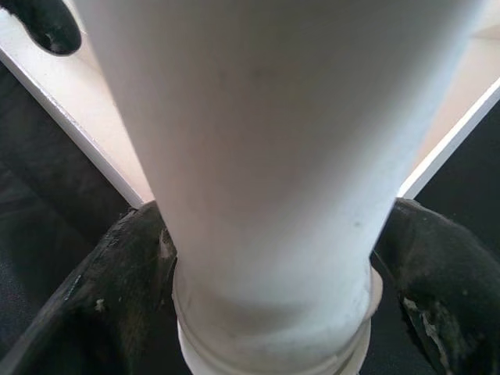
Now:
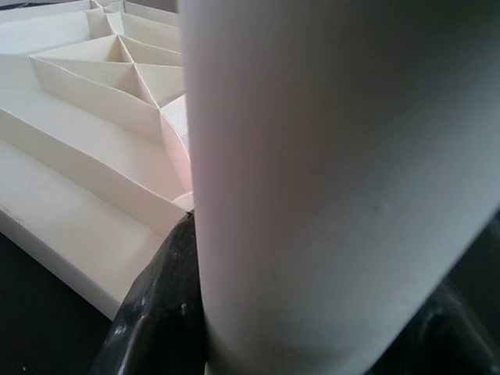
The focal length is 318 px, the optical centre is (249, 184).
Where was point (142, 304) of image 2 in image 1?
on the gripper
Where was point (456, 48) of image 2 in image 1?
out of view
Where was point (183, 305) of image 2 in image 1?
on the gripper
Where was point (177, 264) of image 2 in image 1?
on the gripper
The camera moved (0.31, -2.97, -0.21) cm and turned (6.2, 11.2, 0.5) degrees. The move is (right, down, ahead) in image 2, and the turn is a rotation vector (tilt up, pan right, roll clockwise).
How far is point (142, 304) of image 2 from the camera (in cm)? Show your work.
Same point in image 1: it moves with the camera, so can't triangulate
Depth by eye ≈ 5.8 cm
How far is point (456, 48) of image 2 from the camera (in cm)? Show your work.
Same point in image 1: out of view, so can't triangulate
Depth by eye ≈ 3.9 cm
